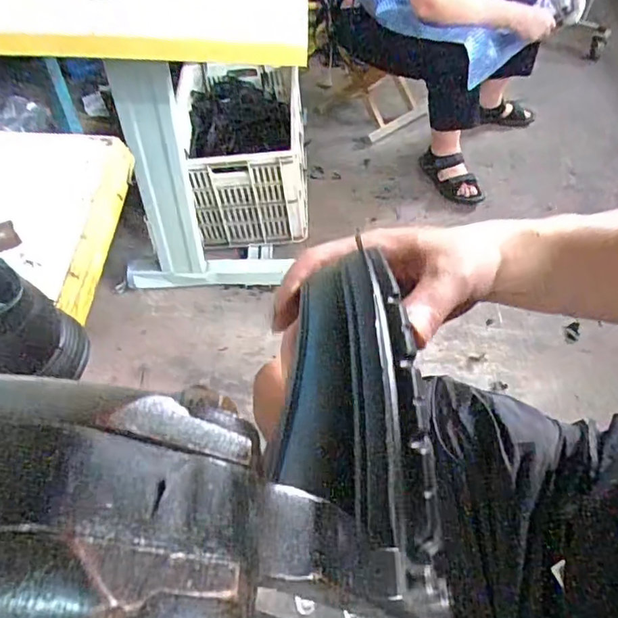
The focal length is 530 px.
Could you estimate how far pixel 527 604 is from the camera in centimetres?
41.7

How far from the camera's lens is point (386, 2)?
151.7 centimetres

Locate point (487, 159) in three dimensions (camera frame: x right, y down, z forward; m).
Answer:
(0.629, -0.525, 1.855)

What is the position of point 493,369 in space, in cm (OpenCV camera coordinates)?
(43.8, 14.3, 124.9)

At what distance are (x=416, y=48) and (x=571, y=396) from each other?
40.52 inches

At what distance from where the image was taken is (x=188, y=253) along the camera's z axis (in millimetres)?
1381

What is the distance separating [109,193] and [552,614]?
21.86 inches

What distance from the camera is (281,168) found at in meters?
1.310

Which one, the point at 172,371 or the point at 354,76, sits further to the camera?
the point at 354,76

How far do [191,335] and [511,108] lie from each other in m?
1.490

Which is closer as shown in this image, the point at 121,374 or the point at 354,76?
the point at 121,374

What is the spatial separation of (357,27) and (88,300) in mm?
1350

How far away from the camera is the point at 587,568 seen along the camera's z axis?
0.418 m

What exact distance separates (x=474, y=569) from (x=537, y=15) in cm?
156.5

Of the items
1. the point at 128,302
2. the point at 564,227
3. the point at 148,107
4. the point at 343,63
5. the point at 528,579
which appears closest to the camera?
the point at 564,227

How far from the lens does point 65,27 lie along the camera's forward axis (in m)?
1.198

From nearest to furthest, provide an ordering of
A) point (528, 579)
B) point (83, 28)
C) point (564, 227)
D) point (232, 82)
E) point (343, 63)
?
point (564, 227), point (528, 579), point (83, 28), point (232, 82), point (343, 63)

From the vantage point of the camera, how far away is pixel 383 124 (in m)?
1.981

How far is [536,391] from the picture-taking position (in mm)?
1257

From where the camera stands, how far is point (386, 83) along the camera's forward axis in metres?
2.114

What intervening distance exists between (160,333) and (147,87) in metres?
0.557

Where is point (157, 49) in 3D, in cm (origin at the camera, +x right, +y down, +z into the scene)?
(-24.4, -41.7, 84.7)
